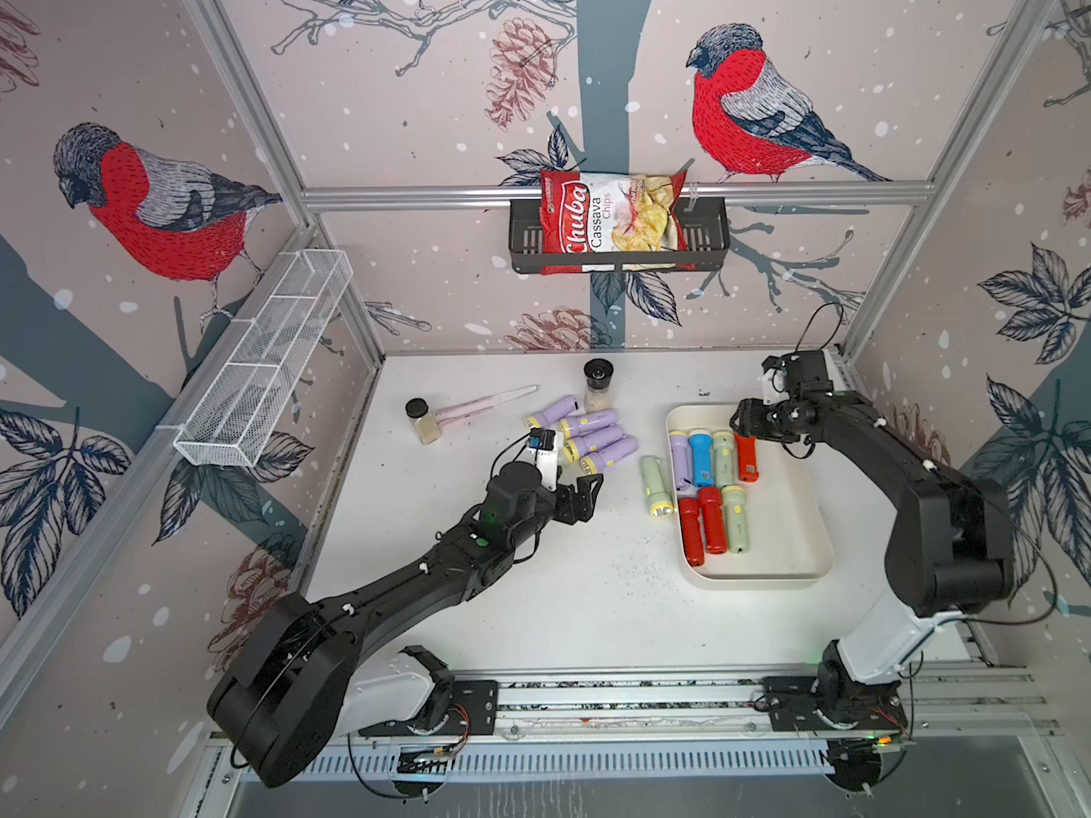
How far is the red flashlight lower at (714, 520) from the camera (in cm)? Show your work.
True span: about 12.3 cm
Edges: (710, 487), (717, 554)
Apparent span = sqrt((717 - 710)^2 + (554 - 487)^2) = 67 px
Focal length: about 500 px
Distance from the camera = focal length * true span / apparent span = 500 * 12.3 / 67 = 91.8 cm
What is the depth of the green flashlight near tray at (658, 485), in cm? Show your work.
True span: about 13.1 cm
Edges: (653, 453), (662, 517)
Apparent span = sqrt((662 - 653)^2 + (517 - 453)^2) = 65 px
Distance from the camera = focal length * true span / apparent span = 500 * 13.1 / 65 = 100.8 cm
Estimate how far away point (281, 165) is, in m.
0.88
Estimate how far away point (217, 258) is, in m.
0.77
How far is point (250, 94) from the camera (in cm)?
79.6
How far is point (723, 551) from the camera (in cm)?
88.9
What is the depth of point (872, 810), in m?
0.68
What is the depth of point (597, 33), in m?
0.78
